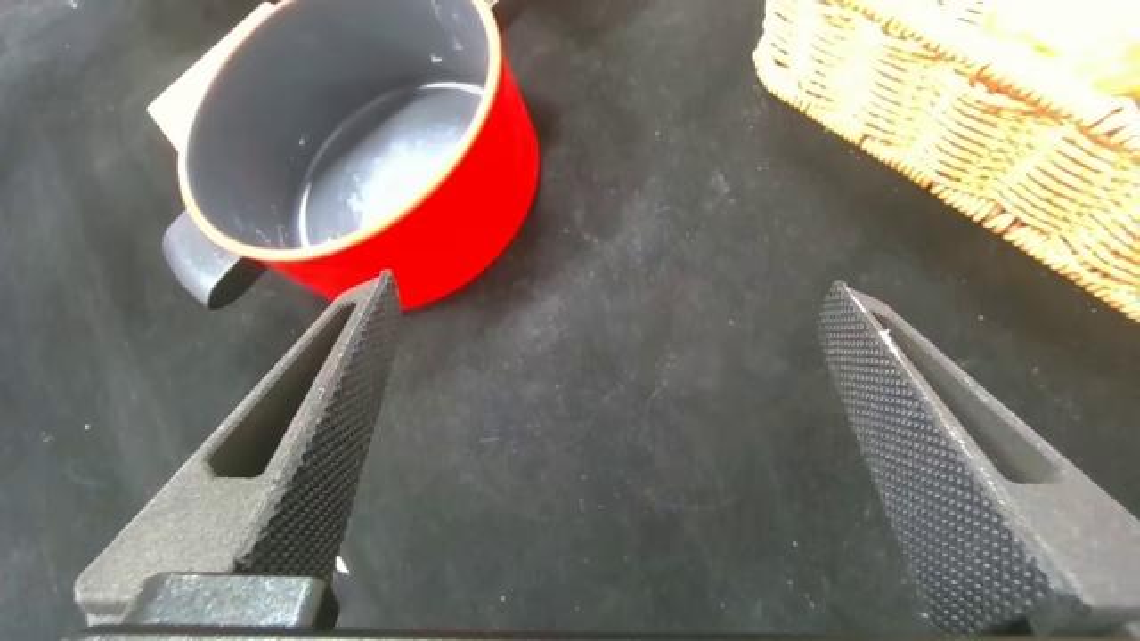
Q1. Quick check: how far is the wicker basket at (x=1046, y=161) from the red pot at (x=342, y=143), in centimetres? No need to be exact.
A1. 31

